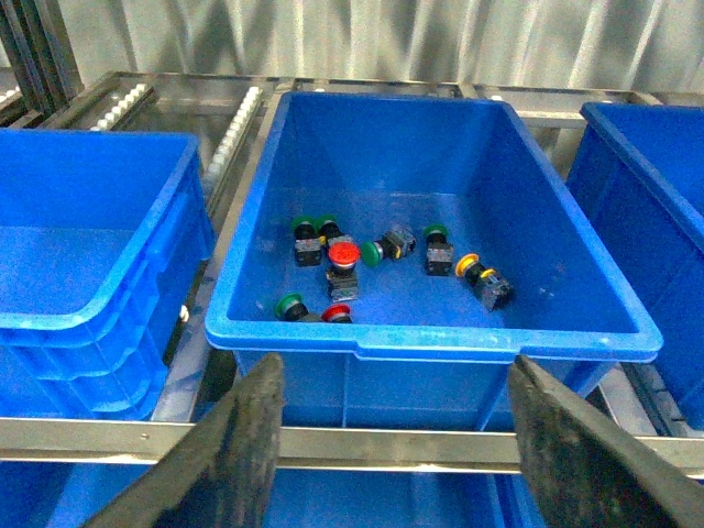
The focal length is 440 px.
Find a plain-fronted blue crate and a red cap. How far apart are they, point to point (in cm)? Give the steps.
Plain-fronted blue crate: pixel (424, 356), depth ~ 32.3 cm
Red cap: pixel (343, 253), depth ~ 56.9 cm
Gap across the image ~ 10.6 cm
Depth gap = 56.9 - 32.3 = 24.6 cm
Straight-line distance = sqrt(gap across the image**2 + depth gap**2) = sqrt(10.6**2 + 24.6**2) = 26.8 cm
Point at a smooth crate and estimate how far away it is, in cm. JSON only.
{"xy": [636, 182], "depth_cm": 55.4}
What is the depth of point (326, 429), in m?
0.414
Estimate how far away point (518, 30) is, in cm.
107.6
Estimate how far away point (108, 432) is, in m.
0.396
